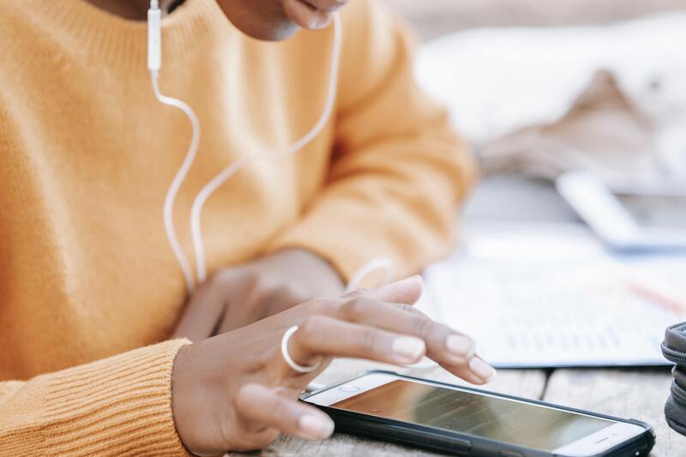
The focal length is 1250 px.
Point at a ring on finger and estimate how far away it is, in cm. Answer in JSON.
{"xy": [291, 359], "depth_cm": 51.9}
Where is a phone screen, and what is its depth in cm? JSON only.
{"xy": [475, 413], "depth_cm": 54.4}
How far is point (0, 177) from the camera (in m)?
0.672
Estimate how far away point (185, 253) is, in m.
0.779
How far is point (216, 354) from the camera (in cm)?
54.8
